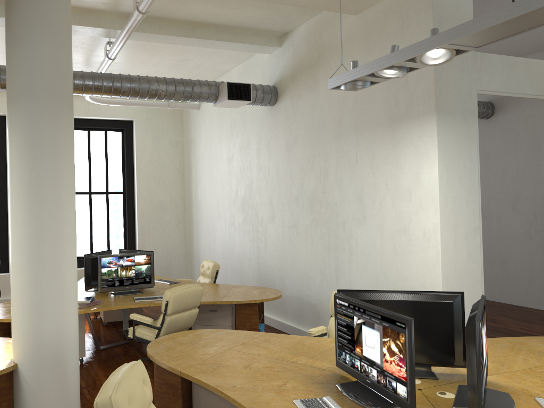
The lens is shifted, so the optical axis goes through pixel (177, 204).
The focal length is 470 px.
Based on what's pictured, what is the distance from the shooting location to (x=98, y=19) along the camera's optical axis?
617cm

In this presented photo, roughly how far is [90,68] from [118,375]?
686 centimetres

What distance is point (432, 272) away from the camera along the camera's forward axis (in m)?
4.66

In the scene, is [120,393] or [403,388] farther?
[403,388]

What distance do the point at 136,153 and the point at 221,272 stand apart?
3.38 metres

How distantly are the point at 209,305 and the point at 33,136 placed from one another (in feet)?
11.6

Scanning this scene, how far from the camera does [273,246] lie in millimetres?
7429

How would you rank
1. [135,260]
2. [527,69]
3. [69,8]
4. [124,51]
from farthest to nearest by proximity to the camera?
1. [124,51]
2. [135,260]
3. [527,69]
4. [69,8]

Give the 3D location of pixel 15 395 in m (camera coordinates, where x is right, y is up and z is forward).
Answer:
(-1.25, -1.48, 3.63)

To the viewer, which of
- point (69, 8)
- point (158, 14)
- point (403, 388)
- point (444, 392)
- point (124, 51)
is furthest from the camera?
point (124, 51)

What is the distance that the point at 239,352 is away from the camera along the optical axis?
3.75 meters

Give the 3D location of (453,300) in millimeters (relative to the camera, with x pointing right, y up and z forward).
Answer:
(1831, -640, 3125)

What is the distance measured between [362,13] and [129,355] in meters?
5.08

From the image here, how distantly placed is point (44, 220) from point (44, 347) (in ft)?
3.15

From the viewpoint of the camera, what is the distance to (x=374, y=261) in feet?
17.7

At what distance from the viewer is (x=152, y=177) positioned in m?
10.8

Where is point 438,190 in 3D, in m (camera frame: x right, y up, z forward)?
(2.53, 0.13, 4.57)

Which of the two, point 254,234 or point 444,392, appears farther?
point 254,234

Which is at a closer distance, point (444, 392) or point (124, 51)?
point (444, 392)

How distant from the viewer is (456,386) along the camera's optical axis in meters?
2.95

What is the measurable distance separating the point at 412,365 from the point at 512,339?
7.12 feet

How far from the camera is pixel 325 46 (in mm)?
6133

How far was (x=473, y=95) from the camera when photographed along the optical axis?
15.6 feet
